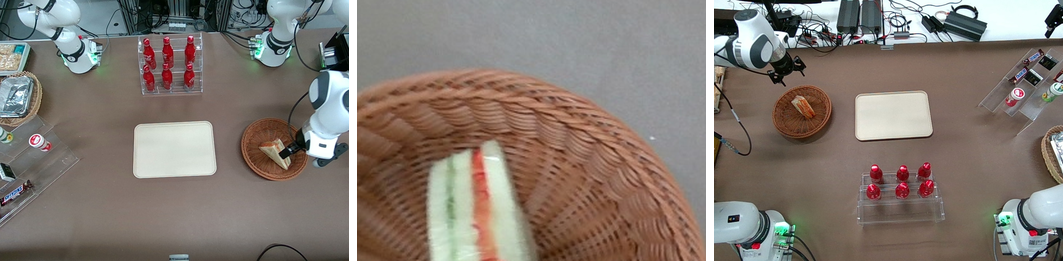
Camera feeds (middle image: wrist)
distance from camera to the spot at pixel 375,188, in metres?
Approx. 0.341 metres
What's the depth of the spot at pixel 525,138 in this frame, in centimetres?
Approx. 33.6 centimetres
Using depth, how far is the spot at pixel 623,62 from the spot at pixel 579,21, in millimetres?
Approx. 41 millimetres
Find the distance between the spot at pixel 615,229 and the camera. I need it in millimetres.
Approx. 337 millimetres
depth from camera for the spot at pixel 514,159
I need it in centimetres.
Approx. 33.7 centimetres
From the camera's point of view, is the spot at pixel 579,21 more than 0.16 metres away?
Yes
